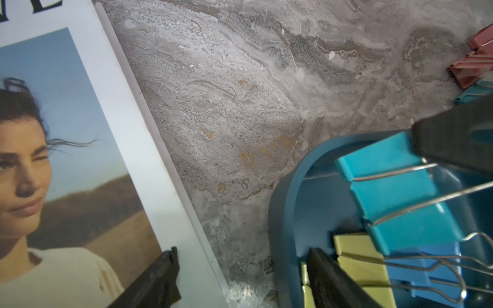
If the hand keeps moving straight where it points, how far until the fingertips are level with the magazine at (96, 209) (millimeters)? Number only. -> 9
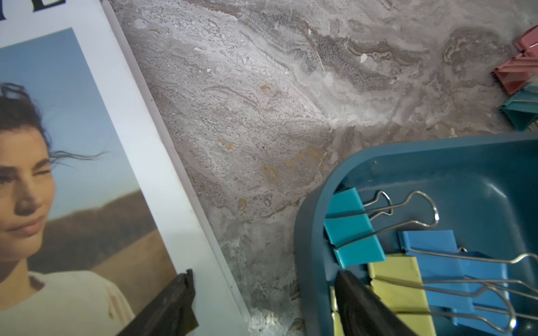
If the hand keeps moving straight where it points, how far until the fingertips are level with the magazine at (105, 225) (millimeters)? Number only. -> 8
